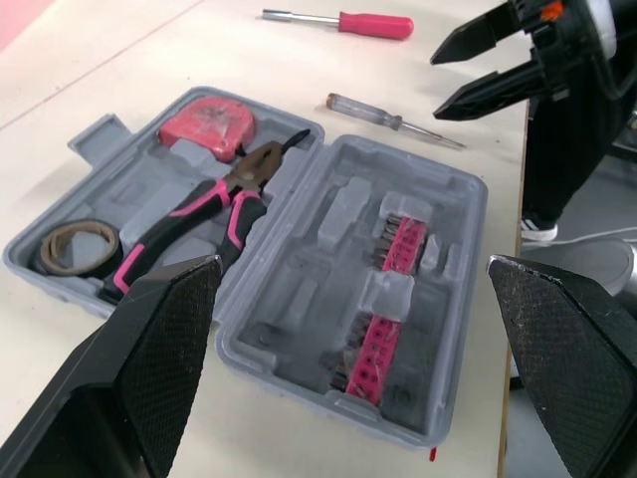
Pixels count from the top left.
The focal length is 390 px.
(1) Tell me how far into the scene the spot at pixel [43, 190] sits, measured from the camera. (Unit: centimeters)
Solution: Estimated at 26.1cm.
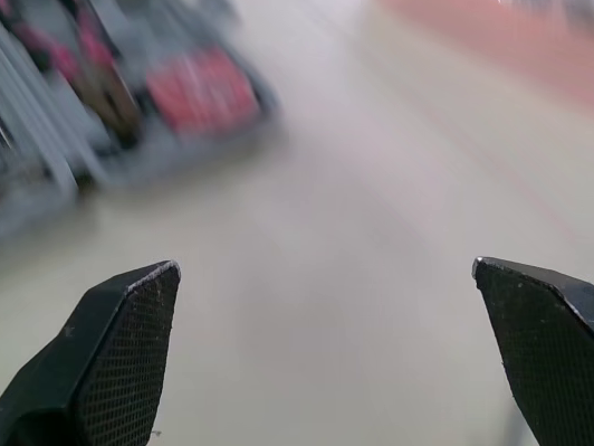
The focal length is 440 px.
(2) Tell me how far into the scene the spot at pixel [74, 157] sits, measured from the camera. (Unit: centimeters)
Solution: Estimated at 21.4cm.
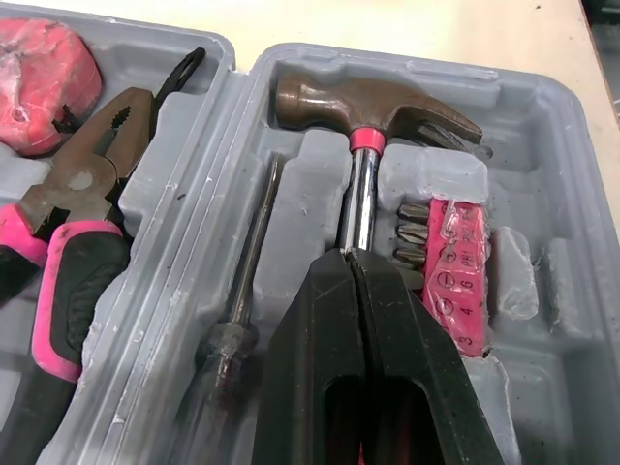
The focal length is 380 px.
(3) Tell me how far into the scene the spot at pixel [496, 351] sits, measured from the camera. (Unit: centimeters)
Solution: Estimated at 10.4cm.
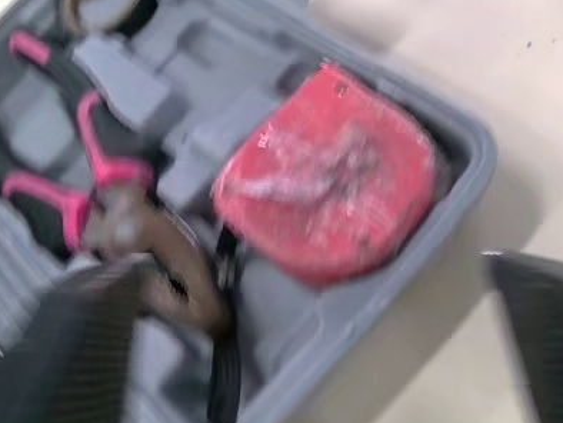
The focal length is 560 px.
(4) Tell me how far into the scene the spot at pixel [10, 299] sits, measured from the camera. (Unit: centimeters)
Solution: Estimated at 18.8cm.
